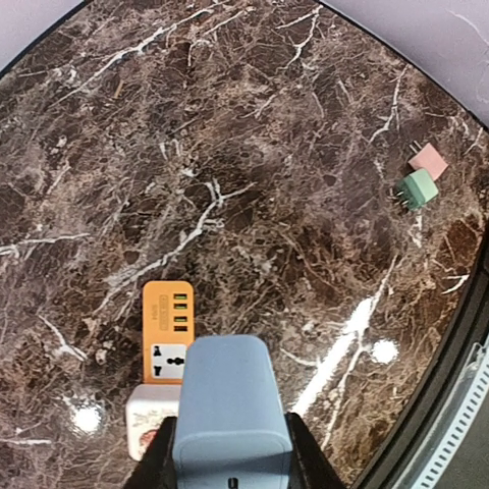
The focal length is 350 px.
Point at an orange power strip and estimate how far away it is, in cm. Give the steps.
Pixel: (169, 333)
Edges: (143, 332), (194, 332)
Apparent size = 194 − 143 = 51 px
Physical size ≈ 4.9 cm
Distance = focal length × physical size ÷ apparent size = 350 × 4.9 ÷ 51 = 33.6 cm
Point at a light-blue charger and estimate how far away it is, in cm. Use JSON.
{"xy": [232, 443], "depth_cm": 6.7}
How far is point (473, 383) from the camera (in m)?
0.37
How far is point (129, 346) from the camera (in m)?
0.35
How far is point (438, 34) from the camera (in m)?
0.44
